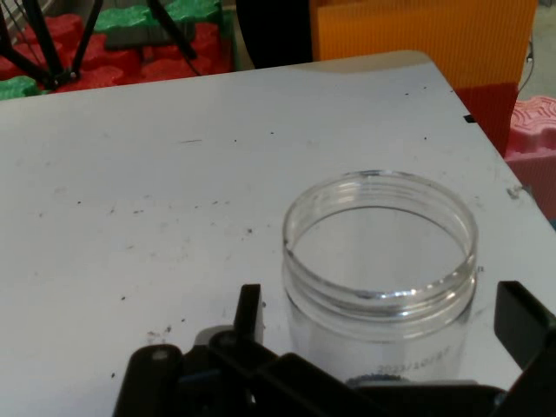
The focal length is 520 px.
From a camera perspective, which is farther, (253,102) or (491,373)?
(253,102)

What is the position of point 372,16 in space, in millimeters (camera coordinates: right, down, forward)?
(129, -263, 720)

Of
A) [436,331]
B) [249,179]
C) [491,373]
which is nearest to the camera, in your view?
[436,331]

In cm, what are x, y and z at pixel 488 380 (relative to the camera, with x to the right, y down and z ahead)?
(12.8, 10.3, 32.0)

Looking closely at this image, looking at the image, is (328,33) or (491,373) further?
(328,33)

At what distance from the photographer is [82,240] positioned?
464 millimetres

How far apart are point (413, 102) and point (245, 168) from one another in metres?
0.211

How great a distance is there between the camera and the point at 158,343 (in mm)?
368

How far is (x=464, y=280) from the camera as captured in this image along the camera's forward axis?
15.6 cm

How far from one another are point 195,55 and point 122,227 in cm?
47.5

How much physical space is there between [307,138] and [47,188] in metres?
0.270

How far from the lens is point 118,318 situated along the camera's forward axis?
0.391 m

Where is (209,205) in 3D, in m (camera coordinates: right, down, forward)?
(-0.062, -0.004, 0.486)

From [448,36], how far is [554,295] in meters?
0.492

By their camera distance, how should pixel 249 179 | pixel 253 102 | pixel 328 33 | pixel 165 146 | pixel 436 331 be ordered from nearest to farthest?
pixel 436 331
pixel 249 179
pixel 165 146
pixel 253 102
pixel 328 33

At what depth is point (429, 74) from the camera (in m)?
0.642

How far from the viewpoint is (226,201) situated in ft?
1.600

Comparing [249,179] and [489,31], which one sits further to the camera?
[489,31]

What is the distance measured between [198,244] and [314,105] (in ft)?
0.828

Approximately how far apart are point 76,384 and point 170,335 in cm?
6.7

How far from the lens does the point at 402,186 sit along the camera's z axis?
0.191 meters

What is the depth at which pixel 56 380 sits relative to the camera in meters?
0.354

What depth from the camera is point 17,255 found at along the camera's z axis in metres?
0.456
